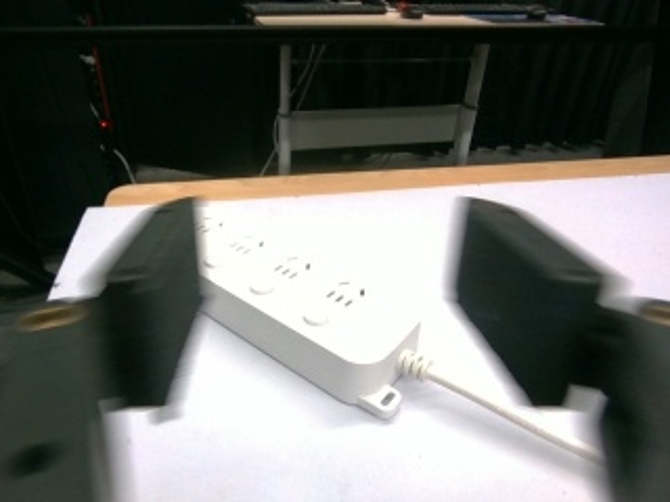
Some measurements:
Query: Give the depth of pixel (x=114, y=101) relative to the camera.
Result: 181.4 cm
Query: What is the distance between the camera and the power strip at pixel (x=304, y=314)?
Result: 25.6 cm
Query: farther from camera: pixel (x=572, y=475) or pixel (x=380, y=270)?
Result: pixel (x=380, y=270)
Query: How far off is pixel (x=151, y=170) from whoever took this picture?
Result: 198.7 cm
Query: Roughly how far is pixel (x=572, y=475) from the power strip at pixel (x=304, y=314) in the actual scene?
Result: 15.0 cm
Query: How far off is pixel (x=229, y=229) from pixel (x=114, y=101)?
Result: 180.2 cm
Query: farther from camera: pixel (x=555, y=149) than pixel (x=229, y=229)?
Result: yes
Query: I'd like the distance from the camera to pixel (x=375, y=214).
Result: 44.2 cm
